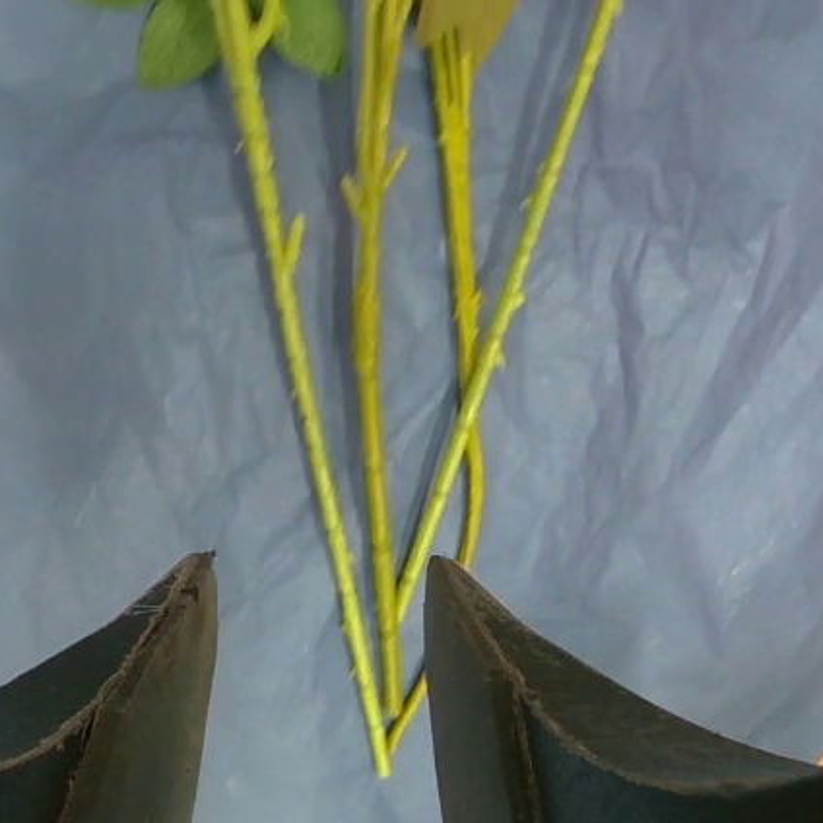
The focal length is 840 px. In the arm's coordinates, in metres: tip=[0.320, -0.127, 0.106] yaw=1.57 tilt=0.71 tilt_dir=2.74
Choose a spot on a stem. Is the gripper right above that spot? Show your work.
Stem: at (245, 88)
Going straight down, the gripper lands at: (212, 459)
Offset right in the image ~ 0.005 m
Offset up in the image ~ 0.093 m
Image right, in the arm's axes = (cos(yaw), sin(yaw)) = (cos(1.57), sin(1.57)) = (0.001, 1.000)
Image up, in the arm's axes = (-sin(yaw), cos(yaw)) = (-1.000, 0.001)
Move = offset right * image right + offset up * image up = 0.005 * (0.001, 1.000) + 0.093 * (-1.000, 0.001) = (-0.093, 0.005) m
Target = tip + move = (0.320, -0.127) + (-0.093, 0.005) = (0.227, -0.122) m
Length of the move = sqrt((-0.093)**2 + 0.005**2) = 0.093 m
Lined up (within 0.02 m)? 0.093 >= 0.02, so no
